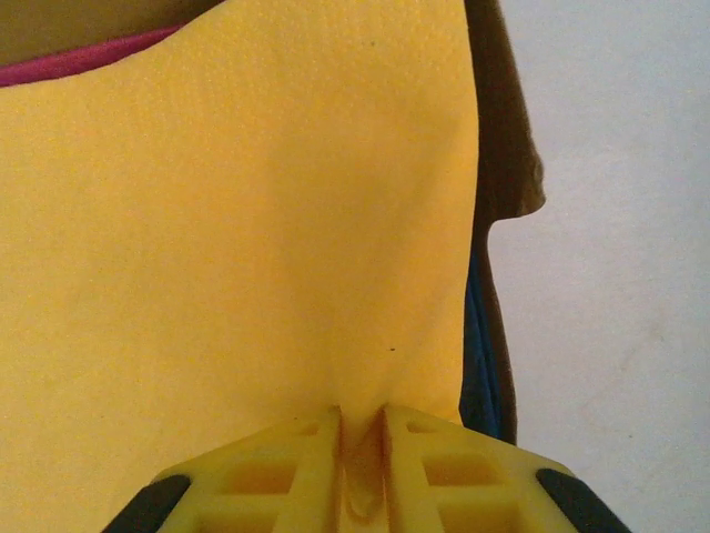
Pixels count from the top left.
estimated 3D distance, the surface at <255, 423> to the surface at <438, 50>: 10.9 centimetres
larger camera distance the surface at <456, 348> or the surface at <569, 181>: The surface at <569, 181>
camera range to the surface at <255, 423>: 12.5 centimetres
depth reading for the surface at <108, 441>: 12.3 centimetres
